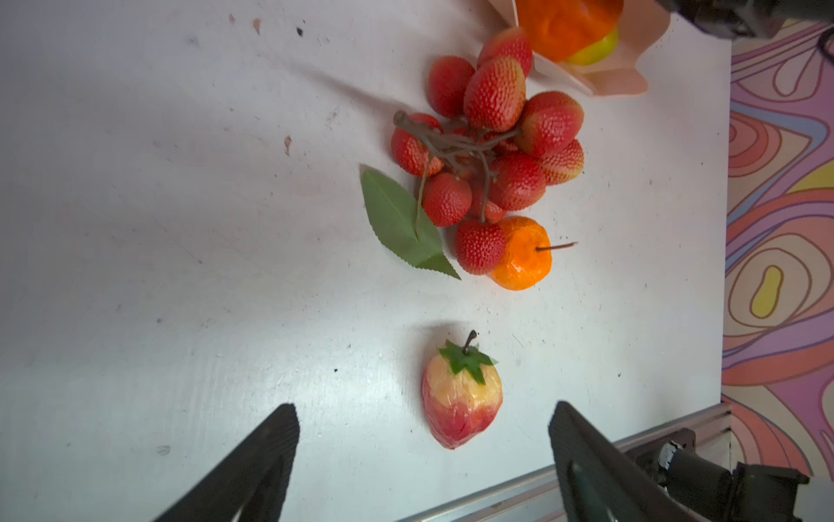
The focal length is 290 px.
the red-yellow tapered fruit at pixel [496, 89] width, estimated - 3.4 cm
